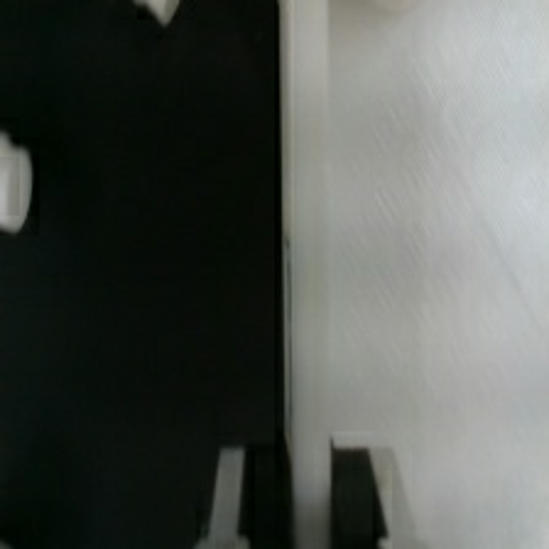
Prompt: Which of these is closer to the viewer: pixel (508, 77) or pixel (62, 77)?
Response: pixel (508, 77)

Prompt: Which of these is closer to the viewer: pixel (248, 35) or pixel (420, 430)?
Response: pixel (420, 430)

Prompt: Estimate the distance from the camera to pixel (403, 366). Report lengths in cm. Digits only.
Response: 14.1

Prompt: Is pixel (390, 182) less than 19 centimetres out from the lens?
Response: Yes

Prompt: Please report the distance between the lens and pixel (439, 312). Report lengths in cm. Digits only.
Response: 14.2

Prompt: Could you tell me how far apart pixel (248, 35) and pixel (62, 77) really are (cm)? Digits only.
Response: 8.5

Prompt: How much is the distance from pixel (403, 366) to pixel (439, 312) (cm)? Digits only.
Response: 1.7

